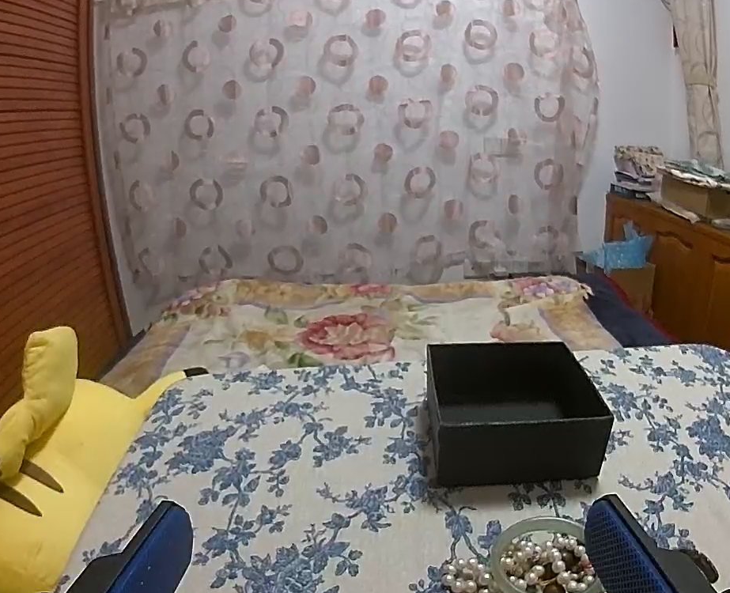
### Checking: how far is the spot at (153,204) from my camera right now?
The depth is 2.143 metres.

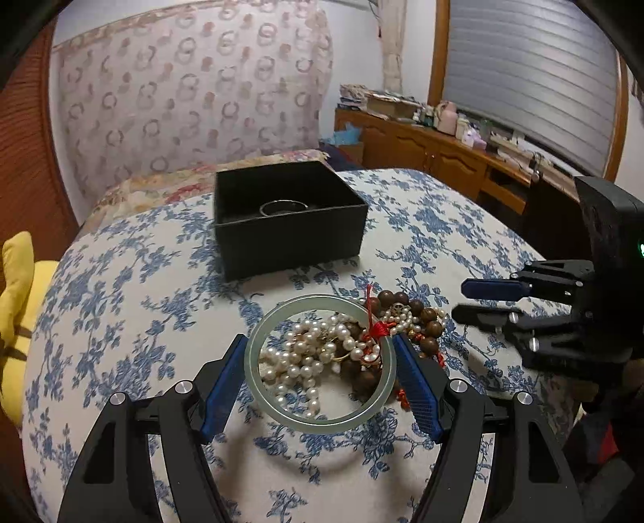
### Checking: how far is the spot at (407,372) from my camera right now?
The depth is 0.093 metres.

